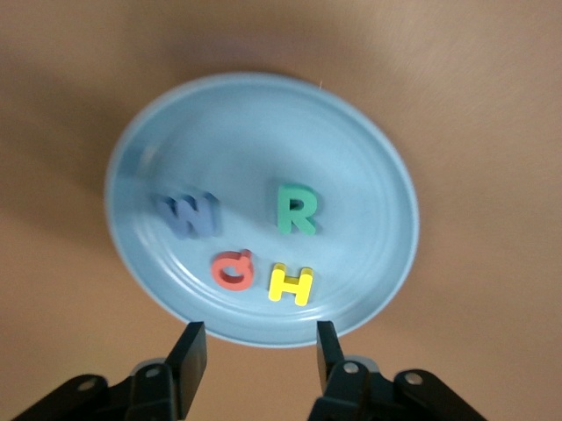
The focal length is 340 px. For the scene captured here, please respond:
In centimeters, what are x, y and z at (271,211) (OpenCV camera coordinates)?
(-0.8, 0.0, 23.1)

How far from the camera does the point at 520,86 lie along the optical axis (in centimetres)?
18.1

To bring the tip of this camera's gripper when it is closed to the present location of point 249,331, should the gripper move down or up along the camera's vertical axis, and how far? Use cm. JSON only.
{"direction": "down", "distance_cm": 3.5}

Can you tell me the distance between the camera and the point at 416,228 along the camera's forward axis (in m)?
0.202

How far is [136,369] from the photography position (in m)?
0.115

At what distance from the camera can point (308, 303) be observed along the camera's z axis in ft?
0.848

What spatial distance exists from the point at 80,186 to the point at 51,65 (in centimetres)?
8.1

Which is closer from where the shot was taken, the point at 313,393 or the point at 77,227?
the point at 77,227

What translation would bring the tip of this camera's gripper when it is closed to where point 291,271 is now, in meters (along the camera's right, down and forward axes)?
(0.017, -0.015, 0.089)

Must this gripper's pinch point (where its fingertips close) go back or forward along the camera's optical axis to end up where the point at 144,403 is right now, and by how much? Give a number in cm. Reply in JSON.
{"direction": "back", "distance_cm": 7.3}

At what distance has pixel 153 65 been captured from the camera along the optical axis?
0.198 metres

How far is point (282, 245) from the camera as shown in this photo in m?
0.243

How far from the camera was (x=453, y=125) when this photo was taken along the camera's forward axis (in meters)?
0.194

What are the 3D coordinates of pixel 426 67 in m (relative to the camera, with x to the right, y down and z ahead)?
(0.077, -0.078, 0.182)

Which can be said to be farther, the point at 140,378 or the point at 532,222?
the point at 532,222

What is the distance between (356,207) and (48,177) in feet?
0.718

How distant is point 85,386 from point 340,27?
19.1cm

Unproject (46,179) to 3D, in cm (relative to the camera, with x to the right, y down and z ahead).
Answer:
(-17.2, -2.4, 24.3)

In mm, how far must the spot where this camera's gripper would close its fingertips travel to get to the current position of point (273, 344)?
107

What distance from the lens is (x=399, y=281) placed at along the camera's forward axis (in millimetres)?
220

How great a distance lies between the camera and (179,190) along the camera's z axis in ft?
0.754

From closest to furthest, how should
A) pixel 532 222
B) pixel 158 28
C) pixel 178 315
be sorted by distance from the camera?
1. pixel 158 28
2. pixel 532 222
3. pixel 178 315

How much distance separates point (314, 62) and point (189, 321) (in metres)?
0.205

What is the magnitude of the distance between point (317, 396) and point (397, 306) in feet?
0.432

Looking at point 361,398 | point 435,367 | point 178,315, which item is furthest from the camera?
point 435,367

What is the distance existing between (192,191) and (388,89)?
13.8 cm

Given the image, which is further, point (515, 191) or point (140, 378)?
point (515, 191)
